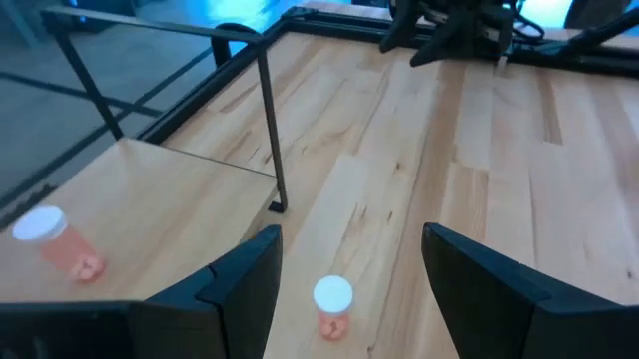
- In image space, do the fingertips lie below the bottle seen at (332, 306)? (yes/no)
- No
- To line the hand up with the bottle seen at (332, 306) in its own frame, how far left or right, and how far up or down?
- Left: 0.004 metres, down: 0.093 metres
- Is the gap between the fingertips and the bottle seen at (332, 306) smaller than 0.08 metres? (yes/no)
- No
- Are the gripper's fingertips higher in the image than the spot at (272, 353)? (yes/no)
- Yes
